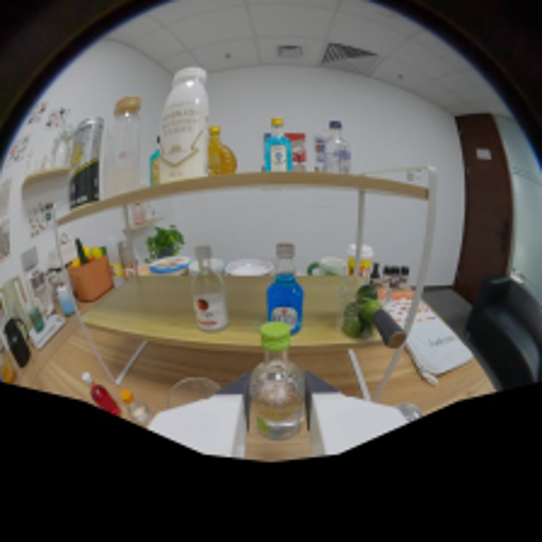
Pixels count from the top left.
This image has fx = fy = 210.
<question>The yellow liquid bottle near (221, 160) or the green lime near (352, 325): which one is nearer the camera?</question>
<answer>the green lime</answer>
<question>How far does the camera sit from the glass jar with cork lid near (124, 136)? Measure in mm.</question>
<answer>158 millimetres</answer>
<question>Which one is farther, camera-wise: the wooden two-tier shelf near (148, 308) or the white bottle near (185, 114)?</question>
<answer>the wooden two-tier shelf</answer>
